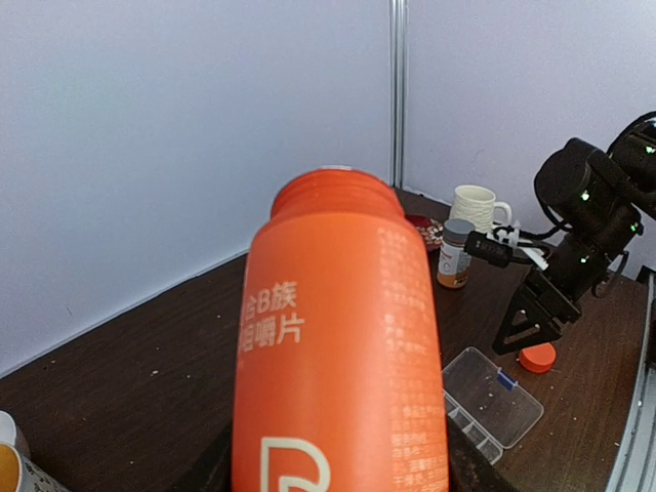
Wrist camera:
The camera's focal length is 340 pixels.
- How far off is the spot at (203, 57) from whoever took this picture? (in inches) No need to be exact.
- 20in
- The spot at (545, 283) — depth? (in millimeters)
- 284mm
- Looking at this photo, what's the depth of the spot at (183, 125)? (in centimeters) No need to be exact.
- 53cm
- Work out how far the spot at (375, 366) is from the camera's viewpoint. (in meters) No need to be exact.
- 0.06m
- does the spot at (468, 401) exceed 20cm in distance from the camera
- yes
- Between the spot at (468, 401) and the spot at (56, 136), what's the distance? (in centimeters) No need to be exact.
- 68cm
